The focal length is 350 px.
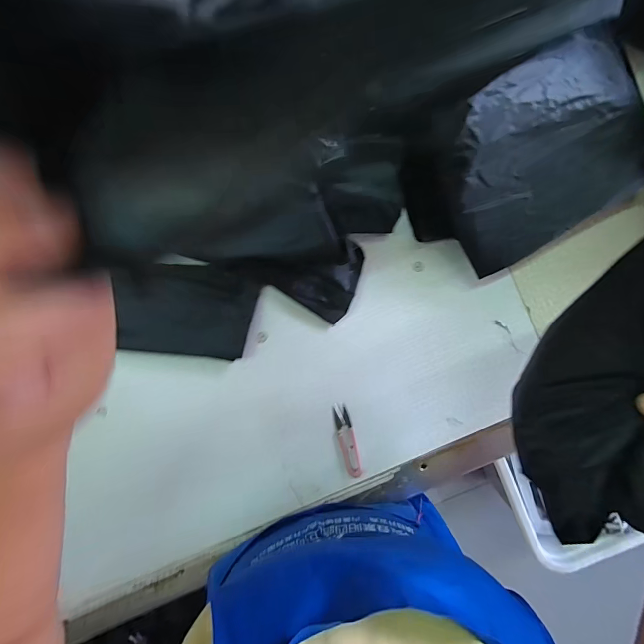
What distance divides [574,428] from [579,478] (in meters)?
0.04

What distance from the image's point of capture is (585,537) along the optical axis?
0.887 ft

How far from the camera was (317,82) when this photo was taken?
1.330 feet

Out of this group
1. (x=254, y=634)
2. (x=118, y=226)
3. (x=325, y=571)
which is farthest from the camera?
(x=118, y=226)

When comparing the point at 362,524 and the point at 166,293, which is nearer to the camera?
the point at 362,524

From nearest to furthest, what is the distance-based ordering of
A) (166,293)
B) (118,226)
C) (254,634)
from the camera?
(254,634), (118,226), (166,293)

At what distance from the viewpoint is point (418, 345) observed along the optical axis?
0.50m

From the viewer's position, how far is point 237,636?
209mm

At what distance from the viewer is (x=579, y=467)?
0.26 m

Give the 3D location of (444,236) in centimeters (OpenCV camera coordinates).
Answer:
(16.1, -11.2, 46.0)

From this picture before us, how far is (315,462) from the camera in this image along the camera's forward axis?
0.49 m

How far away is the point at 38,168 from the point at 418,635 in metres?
0.29

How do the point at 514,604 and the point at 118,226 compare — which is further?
the point at 118,226

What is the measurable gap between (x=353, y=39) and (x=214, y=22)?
154 mm

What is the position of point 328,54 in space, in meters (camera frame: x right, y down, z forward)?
(0.007, -0.303, 0.398)

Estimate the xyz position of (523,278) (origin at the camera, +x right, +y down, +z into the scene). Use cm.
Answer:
(28.5, -6.1, 49.7)

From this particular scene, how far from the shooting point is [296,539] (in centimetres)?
39.2

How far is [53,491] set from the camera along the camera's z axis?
0.640 ft

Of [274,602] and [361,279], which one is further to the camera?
[361,279]

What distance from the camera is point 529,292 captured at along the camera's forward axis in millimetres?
493

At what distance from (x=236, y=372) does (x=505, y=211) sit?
1.324 feet

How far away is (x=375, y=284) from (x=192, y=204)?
0.26 m

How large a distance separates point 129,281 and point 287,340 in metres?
0.21
